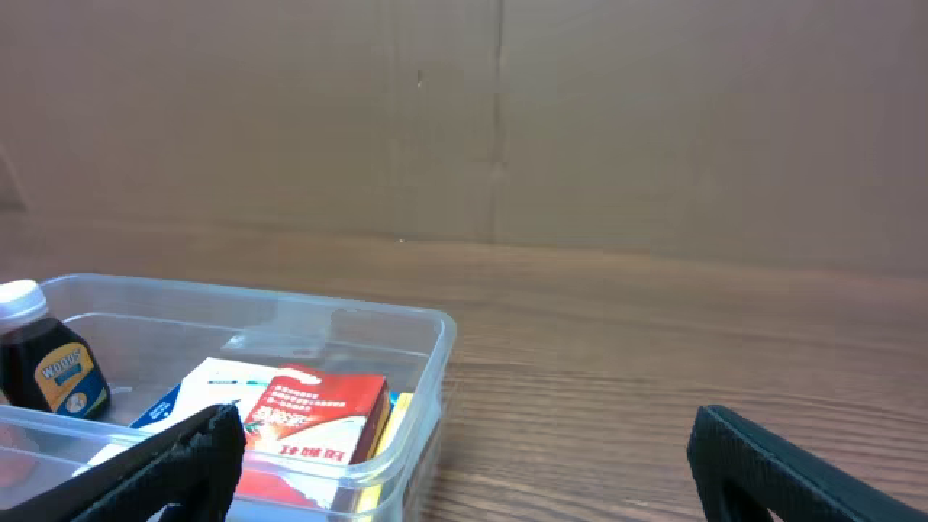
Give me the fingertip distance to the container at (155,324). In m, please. About 0.355 meters
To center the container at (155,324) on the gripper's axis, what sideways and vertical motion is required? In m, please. Left by 0.236 meters and down by 0.124 meters
